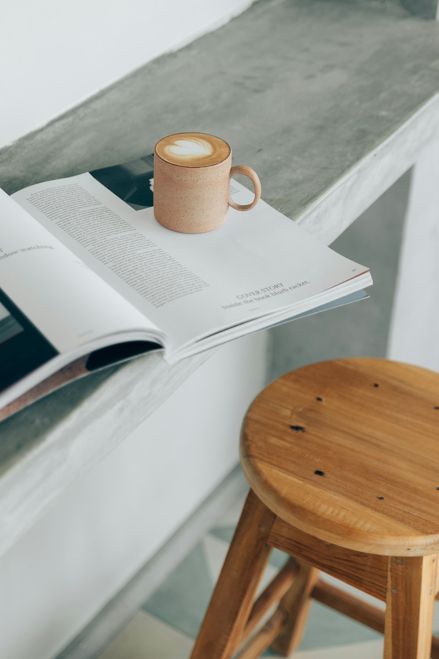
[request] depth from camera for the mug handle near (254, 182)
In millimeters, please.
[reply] 997 millimeters
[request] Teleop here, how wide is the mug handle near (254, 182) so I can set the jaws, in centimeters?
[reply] 3.1 centimeters
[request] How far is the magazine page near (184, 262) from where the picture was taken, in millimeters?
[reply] 963 millimeters
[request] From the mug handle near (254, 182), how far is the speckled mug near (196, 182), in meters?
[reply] 0.065 meters
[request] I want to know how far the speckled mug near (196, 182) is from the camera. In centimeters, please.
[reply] 96.5 centimeters
